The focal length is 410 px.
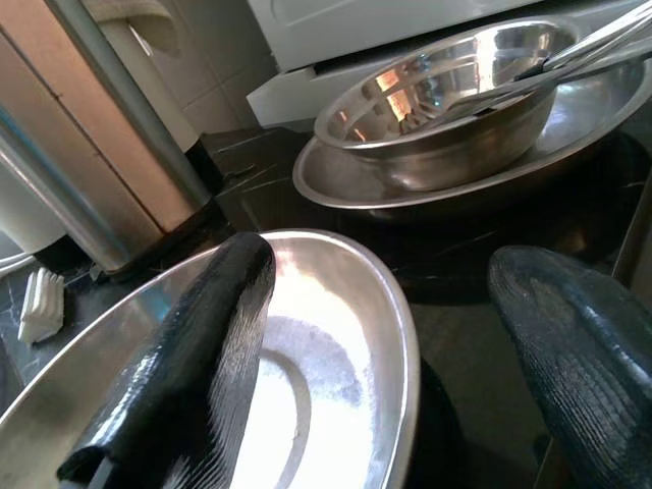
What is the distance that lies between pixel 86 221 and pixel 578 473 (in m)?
0.327

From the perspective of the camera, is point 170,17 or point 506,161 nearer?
point 506,161

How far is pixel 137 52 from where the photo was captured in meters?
0.364

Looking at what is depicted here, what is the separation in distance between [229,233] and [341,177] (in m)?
0.101

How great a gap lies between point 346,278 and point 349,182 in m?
0.106

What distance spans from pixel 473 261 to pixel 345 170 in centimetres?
11.2

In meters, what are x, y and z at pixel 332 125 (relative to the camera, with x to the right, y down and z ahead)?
(0.003, -0.067, 0.239)

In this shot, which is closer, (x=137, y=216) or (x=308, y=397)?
(x=308, y=397)

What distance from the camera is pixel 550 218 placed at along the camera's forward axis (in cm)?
17.8

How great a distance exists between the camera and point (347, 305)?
0.168 meters

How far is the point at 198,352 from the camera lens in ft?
0.200

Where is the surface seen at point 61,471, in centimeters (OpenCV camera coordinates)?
(-3.6, 3.1, 5.4)

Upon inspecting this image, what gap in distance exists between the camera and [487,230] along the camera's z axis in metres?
0.188

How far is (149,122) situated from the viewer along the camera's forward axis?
0.304 metres

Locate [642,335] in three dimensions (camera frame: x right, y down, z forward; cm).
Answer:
(4.8, 1.4, 6.1)

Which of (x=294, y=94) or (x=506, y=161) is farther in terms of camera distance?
(x=294, y=94)

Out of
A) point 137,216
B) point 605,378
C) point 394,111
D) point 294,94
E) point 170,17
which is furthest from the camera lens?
point 294,94

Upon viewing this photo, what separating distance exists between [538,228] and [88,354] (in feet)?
0.693

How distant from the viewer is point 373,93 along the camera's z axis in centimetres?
25.8

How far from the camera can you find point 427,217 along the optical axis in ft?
0.617

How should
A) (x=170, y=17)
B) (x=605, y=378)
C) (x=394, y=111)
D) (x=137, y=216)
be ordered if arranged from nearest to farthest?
1. (x=605, y=378)
2. (x=394, y=111)
3. (x=137, y=216)
4. (x=170, y=17)

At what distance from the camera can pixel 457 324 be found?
158 mm

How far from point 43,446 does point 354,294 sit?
0.144 metres
